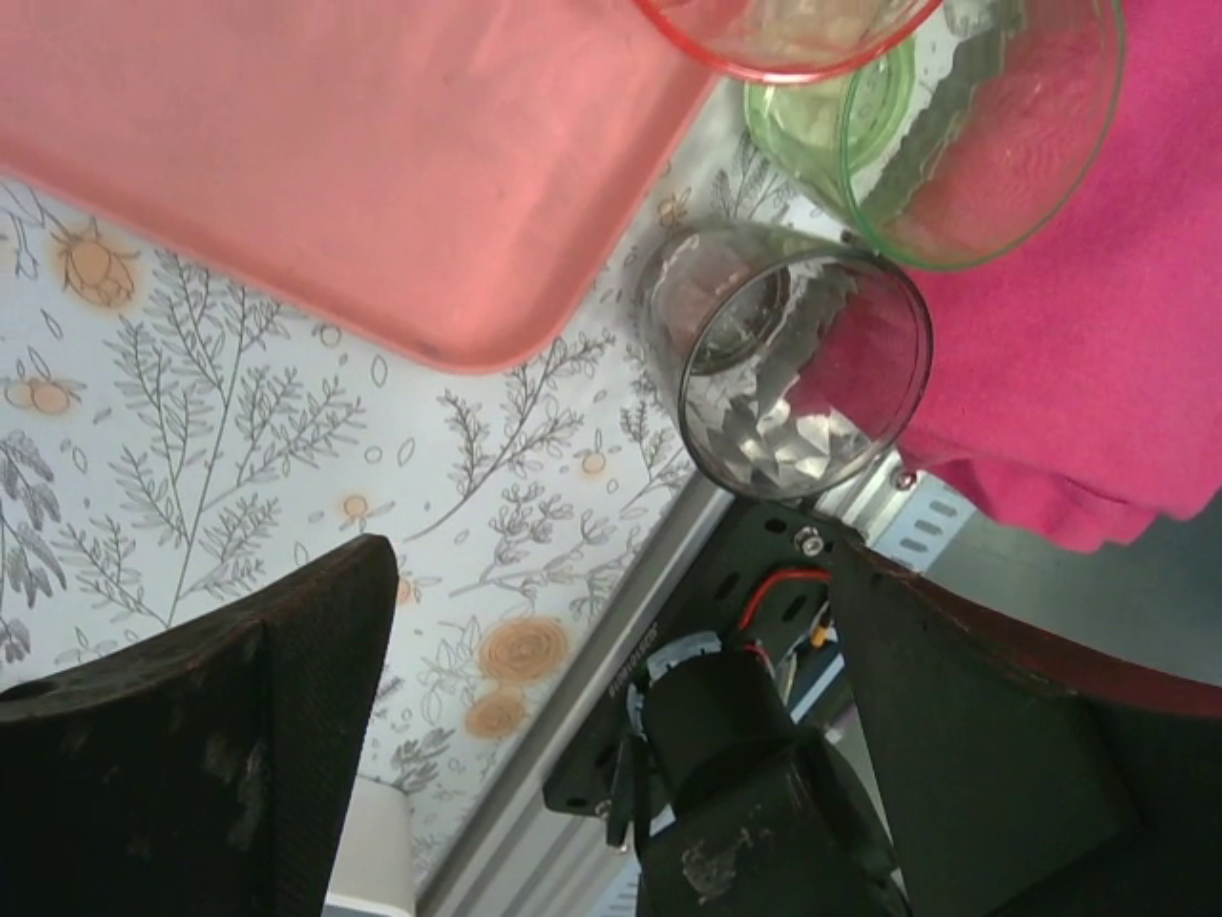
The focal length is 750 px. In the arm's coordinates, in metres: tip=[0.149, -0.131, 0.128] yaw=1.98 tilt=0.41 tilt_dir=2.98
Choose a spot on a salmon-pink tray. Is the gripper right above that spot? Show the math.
Salmon-pink tray: pixel (426, 170)
Going straight down, the gripper lands at: (534, 353)
Offset right in the image ≈ -0.027 m
Offset up in the image ≈ 0.055 m
Image right, in the arm's axes = (cos(yaw), sin(yaw)) = (cos(1.98), sin(1.98)) = (-0.398, 0.917)
Image up, in the arm's axes = (-sin(yaw), cos(yaw)) = (-0.917, -0.398)
Move = offset right × image right + offset up × image up = -0.027 × (-0.398, 0.917) + 0.055 × (-0.917, -0.398) = (-0.040, -0.047) m
Target = tip + move = (0.149, -0.131) + (-0.040, -0.047) = (0.109, -0.178) m
Length of the move = √((-0.040)² + (-0.047)²) = 0.062 m
Lined up (within 0.02 m)? 0.062 ≥ 0.02, so no
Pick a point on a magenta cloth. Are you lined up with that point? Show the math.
Magenta cloth: pixel (1072, 411)
Going straight down, the gripper lands at: (534, 353)
Offset right in the image ≈ 0.184 m
Offset up in the image ≈ -0.026 m
Image right, in the arm's axes = (cos(yaw), sin(yaw)) = (cos(1.98), sin(1.98)) = (-0.398, 0.917)
Image up, in the arm's axes = (-sin(yaw), cos(yaw)) = (-0.917, -0.398)
Move = offset right × image right + offset up × image up = 0.184 × (-0.398, 0.917) + (-0.026) × (-0.917, -0.398) = (-0.049, 0.179) m
Target = tip + move = (0.149, -0.131) + (-0.049, 0.179) = (0.100, 0.048) m
Length of the move = √((-0.049)² + 0.179²) = 0.186 m
Lined up (within 0.02 m)? 0.186 ≥ 0.02, so no
